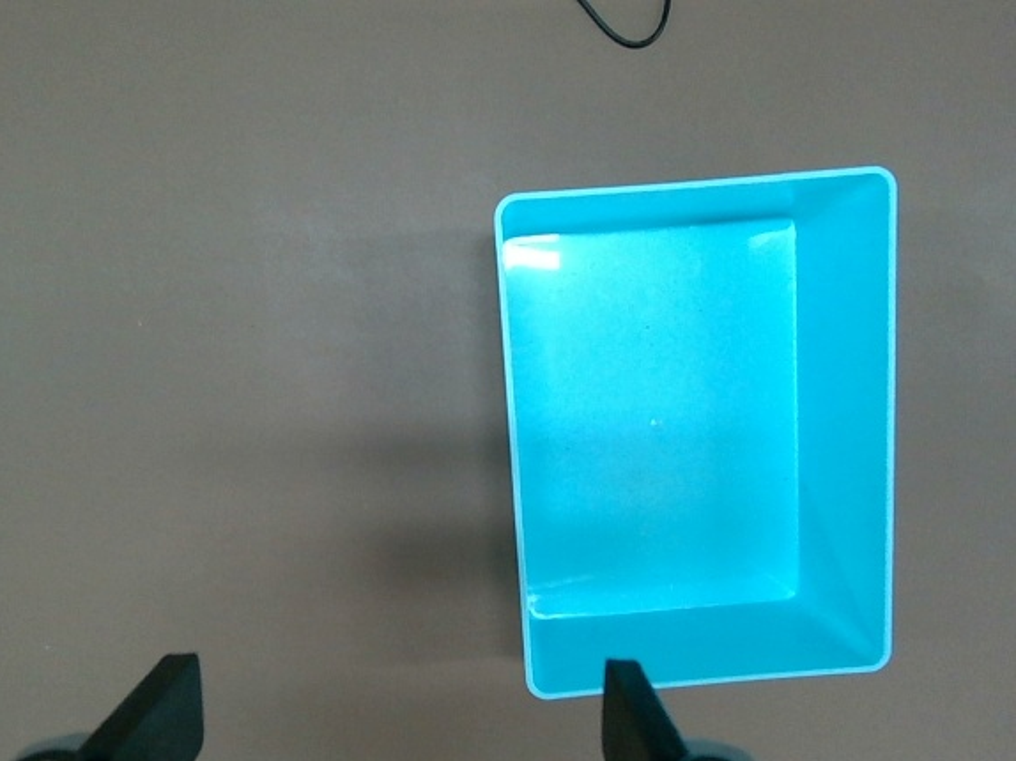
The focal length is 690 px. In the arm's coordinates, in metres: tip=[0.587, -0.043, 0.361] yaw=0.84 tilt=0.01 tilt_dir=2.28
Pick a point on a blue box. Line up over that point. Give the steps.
Blue box: pixel (846, 425)
Spot straight below the gripper: (434, 457)
Gap right in the image ≈ 0.285 m
Gap up in the image ≈ 0.025 m
Image right, in the arm's axes = (cos(yaw), sin(yaw)) = (cos(0.84), sin(0.84)) = (0.667, 0.745)
Image up, in the arm's axes = (-sin(yaw), cos(yaw)) = (-0.745, 0.667)
Move = gap right × image right + gap up × image up = 0.285 × (0.667, 0.745) + 0.025 × (-0.745, 0.667) = (0.171, 0.229) m
Goal = tip + move = (0.587, -0.043) + (0.171, 0.229) = (0.758, 0.186) m
Distance to move = √(0.171² + 0.229²) = 0.286 m
Lined up before the move (within 0.02 m)? 0.286 ≥ 0.02, so no
